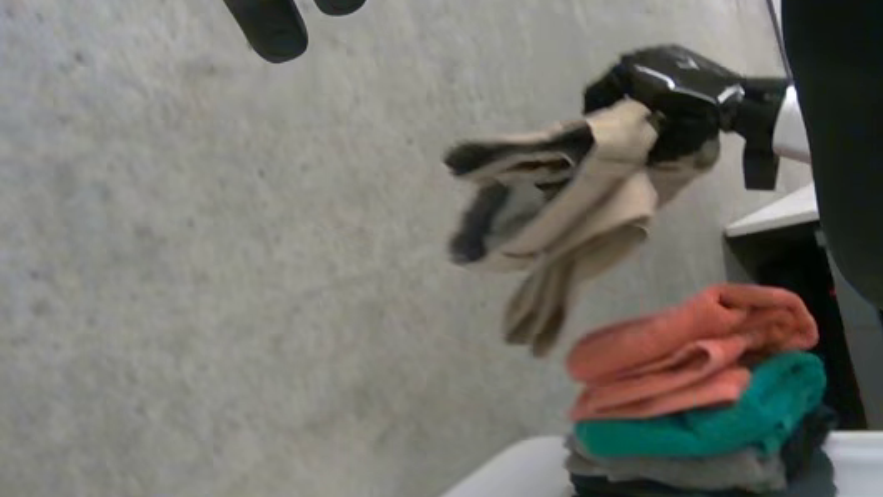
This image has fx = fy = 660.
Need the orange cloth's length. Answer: 9.6 inches
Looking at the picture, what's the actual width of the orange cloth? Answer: 3.5 inches
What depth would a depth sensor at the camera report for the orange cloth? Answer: 23.2 inches
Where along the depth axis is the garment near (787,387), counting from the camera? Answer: 22.9 inches
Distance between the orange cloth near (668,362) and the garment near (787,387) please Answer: 4.2 inches
